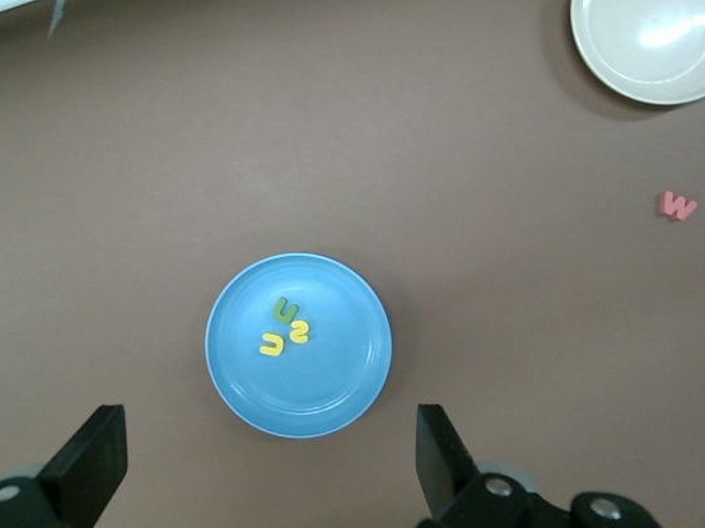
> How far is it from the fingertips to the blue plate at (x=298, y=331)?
15 in.
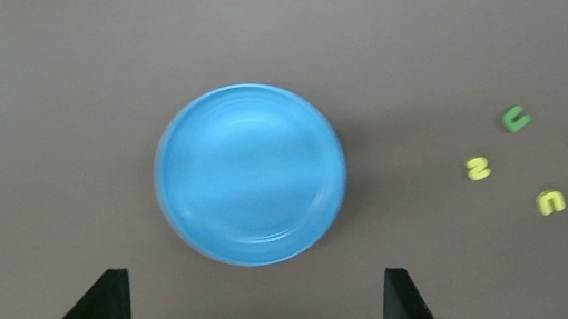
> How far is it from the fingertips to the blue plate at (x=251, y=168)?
12 in.
